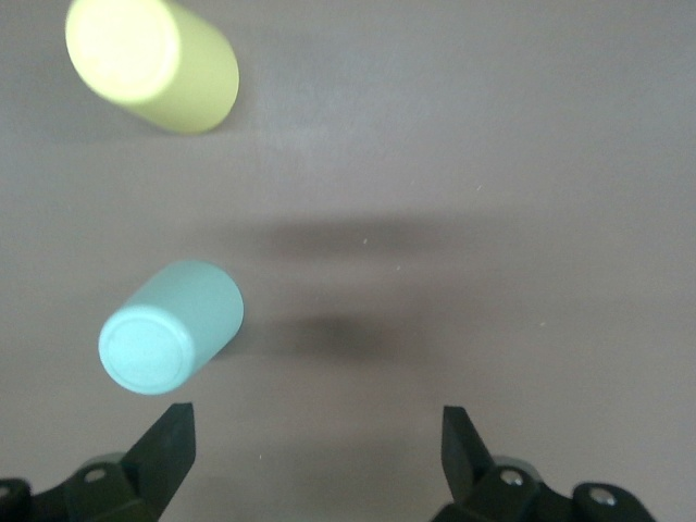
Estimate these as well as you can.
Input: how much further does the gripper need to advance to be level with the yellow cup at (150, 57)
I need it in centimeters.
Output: 6.1 cm
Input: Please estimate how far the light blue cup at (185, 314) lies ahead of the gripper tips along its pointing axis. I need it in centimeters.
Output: 8.9 cm
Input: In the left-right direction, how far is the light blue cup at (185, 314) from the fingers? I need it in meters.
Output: left: 0.087 m
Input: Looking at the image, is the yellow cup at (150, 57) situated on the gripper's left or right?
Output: left
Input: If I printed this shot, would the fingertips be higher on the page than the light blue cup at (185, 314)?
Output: no
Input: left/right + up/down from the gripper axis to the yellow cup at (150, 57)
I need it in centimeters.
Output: left: 8.7 cm and up: 15.5 cm
